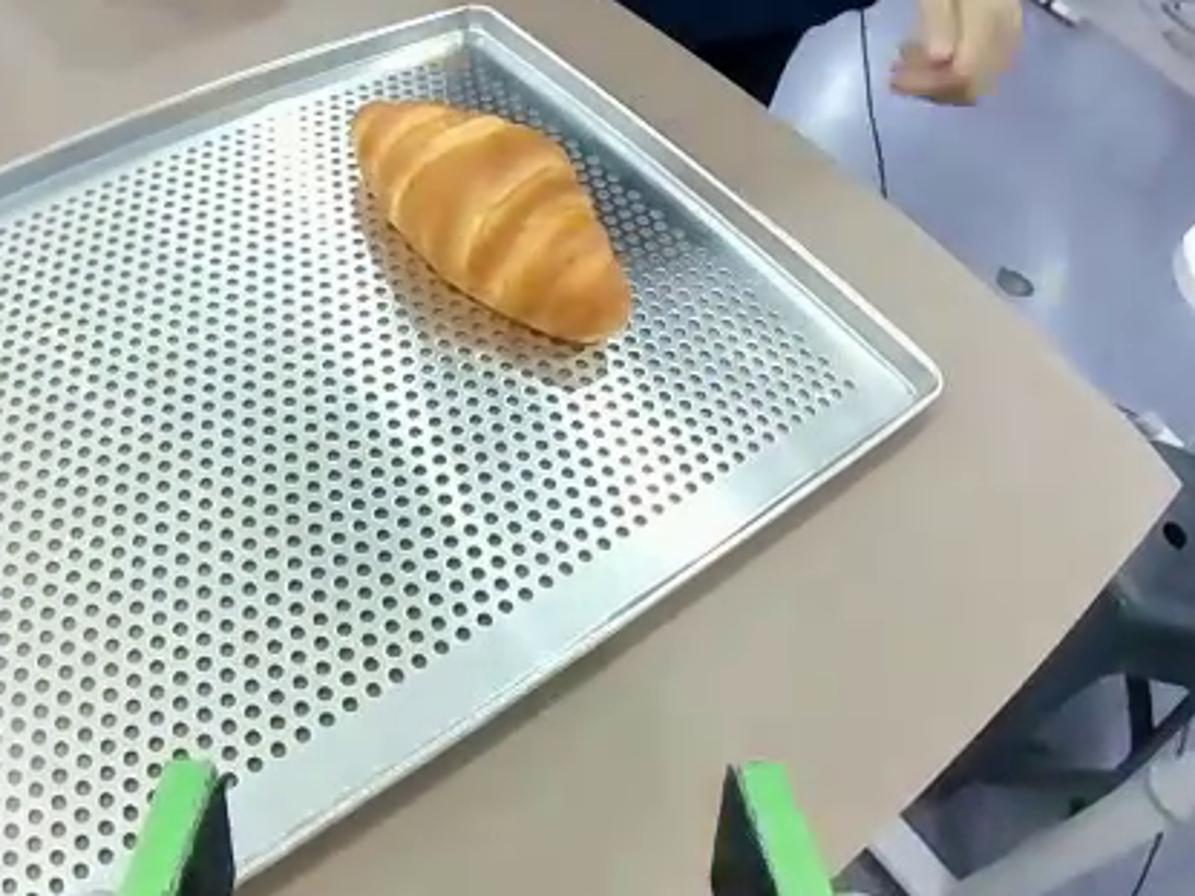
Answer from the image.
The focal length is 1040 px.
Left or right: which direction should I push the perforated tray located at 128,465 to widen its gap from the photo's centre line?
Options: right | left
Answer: left
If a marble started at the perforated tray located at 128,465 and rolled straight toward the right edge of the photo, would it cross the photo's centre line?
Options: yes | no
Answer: yes
